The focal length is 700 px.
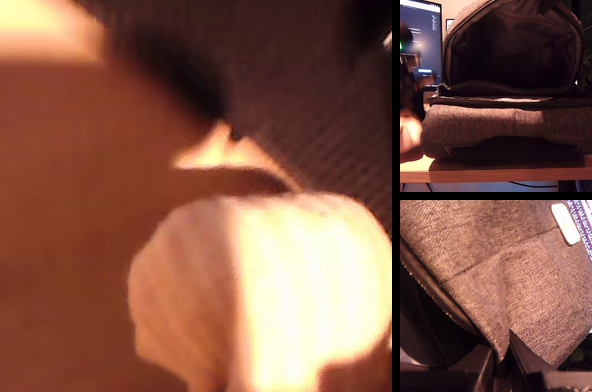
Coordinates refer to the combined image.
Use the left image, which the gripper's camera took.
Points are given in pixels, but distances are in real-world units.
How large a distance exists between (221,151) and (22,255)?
59 mm

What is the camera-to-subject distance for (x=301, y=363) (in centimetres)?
10.0

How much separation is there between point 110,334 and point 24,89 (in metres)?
0.07

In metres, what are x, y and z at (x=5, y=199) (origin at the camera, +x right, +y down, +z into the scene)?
(-0.048, 0.001, 0.182)

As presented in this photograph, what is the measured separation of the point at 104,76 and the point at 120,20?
0.051 ft

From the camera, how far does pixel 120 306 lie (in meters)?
0.18

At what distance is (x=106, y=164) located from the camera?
187 mm

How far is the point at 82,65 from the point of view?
0.19 meters

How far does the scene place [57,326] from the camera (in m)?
0.18

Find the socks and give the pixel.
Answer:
[271, 298]

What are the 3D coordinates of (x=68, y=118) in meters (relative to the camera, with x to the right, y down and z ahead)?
(-0.033, -0.020, 0.188)

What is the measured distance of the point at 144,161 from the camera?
0.19m

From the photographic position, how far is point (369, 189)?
193mm

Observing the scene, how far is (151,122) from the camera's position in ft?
0.63

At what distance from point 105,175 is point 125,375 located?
0.05 meters
